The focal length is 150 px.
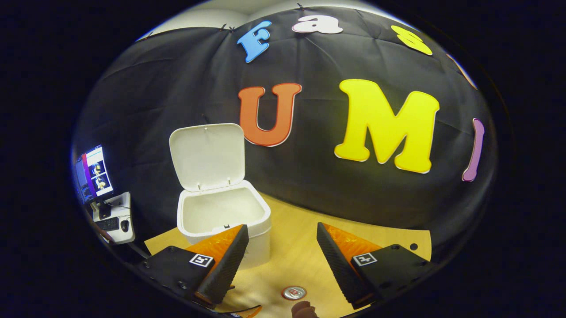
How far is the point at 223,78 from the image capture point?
23.89 inches

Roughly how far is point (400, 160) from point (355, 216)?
0.317 metres

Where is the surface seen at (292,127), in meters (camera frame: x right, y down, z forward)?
(0.033, -0.149, 0.510)

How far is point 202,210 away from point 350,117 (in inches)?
22.03

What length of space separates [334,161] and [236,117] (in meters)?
0.516

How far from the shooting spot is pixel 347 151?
42.7 centimetres

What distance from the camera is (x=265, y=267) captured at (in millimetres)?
343

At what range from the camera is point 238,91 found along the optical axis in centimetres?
60.5

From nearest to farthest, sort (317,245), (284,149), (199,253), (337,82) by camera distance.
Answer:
(199,253) < (337,82) < (317,245) < (284,149)

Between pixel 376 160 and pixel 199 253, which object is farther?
pixel 376 160

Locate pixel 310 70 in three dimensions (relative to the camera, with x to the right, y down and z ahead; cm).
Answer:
(9.5, -38.4, 40.9)

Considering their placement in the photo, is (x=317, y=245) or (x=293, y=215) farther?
(x=293, y=215)

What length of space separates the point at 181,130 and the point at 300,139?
38.8cm

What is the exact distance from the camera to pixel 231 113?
660 mm

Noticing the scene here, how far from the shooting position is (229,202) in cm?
39.6

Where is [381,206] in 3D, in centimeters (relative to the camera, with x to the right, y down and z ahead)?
(36.6, 18.7, 42.0)

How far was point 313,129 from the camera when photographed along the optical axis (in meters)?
0.468

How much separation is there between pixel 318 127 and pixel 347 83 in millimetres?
204

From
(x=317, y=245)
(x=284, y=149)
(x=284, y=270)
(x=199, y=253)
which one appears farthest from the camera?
(x=284, y=149)

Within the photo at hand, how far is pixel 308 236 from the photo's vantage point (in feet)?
1.555

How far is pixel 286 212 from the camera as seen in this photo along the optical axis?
0.614 meters

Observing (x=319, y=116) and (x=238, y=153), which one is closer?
(x=238, y=153)

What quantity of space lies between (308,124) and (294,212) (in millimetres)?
433
